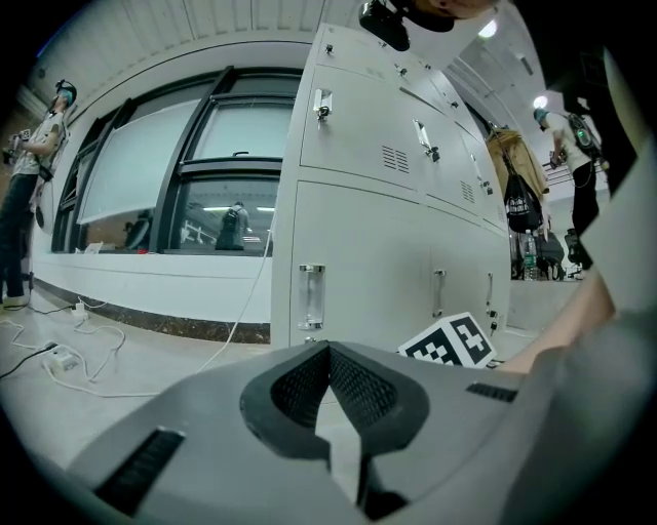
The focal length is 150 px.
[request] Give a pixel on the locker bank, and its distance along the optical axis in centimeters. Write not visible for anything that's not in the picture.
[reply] (379, 235), 28.1 cm
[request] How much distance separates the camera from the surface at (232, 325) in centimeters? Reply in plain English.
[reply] Roughly 57.2 cm from the viewpoint.
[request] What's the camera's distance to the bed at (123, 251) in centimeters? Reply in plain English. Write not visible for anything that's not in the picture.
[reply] not visible
